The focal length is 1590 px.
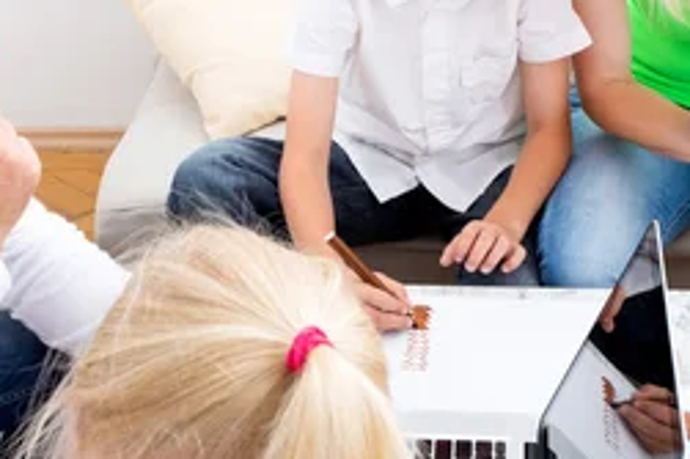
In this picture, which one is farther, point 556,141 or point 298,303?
point 556,141

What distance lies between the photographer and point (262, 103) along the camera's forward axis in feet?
6.92

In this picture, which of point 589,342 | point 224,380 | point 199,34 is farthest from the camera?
point 199,34

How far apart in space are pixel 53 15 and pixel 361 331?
6.77ft

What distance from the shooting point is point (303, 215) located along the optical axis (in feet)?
6.08

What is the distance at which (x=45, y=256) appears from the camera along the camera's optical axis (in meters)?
1.52

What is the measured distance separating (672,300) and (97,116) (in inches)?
64.4

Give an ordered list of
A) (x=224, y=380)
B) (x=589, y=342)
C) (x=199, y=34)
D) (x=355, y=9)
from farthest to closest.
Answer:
(x=199, y=34), (x=355, y=9), (x=589, y=342), (x=224, y=380)

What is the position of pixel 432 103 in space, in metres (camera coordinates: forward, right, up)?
(1.90, 0.11, 0.15)

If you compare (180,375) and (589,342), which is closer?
(180,375)

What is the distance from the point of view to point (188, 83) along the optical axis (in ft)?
7.30

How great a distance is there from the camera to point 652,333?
4.06 feet

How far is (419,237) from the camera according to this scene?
1.98m

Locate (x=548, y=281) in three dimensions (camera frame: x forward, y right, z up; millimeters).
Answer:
(1862, 236, -60)

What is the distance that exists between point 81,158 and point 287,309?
2132 millimetres

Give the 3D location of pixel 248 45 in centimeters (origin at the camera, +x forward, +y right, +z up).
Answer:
(218, -13, 25)

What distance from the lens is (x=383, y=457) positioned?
2.86 feet

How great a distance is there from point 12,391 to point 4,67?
1.44 meters

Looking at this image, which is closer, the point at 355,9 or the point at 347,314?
the point at 347,314

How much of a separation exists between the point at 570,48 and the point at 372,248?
0.35 meters

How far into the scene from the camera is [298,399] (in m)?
0.87

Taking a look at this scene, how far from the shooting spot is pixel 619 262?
1816 mm
